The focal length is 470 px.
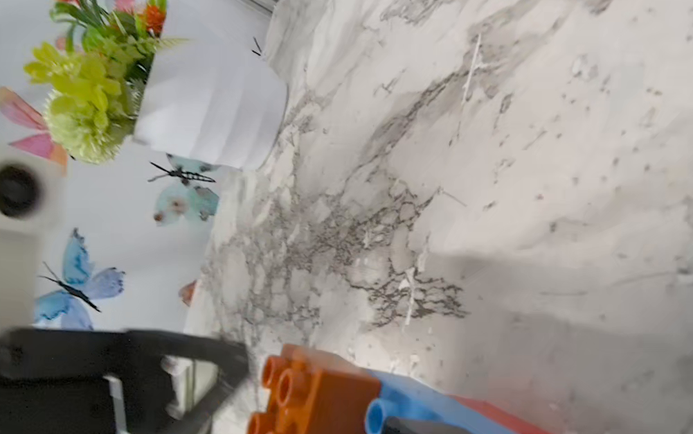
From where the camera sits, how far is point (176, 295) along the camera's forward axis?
699 mm

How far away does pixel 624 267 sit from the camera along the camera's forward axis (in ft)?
0.37

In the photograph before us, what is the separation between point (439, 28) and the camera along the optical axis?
0.24 meters

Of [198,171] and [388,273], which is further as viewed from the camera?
[198,171]

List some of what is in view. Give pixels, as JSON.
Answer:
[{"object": "red brick", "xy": [521, 426]}, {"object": "blue bar", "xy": [421, 401]}]

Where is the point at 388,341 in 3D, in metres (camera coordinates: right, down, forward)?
(0.019, 0.050, 0.194)

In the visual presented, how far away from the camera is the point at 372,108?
11.26 inches

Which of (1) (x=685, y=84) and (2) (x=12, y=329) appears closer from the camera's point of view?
(1) (x=685, y=84)

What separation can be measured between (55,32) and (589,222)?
707 millimetres

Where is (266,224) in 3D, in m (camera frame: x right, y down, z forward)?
(-0.067, 0.009, 0.415)

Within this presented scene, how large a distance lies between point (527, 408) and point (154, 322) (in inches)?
25.89

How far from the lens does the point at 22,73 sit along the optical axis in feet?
2.07

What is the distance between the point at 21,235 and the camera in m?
0.19

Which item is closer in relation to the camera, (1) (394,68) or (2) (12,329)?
(2) (12,329)

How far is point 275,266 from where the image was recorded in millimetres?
357

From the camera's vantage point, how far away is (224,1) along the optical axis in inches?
28.36

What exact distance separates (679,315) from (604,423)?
0.096 ft

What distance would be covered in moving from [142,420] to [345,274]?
0.373 feet
